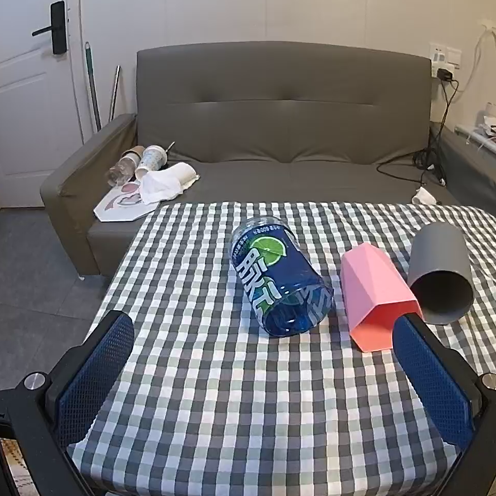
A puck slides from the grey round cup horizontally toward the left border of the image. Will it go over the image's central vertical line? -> Yes.
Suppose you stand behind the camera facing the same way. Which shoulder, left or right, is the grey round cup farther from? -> Left.
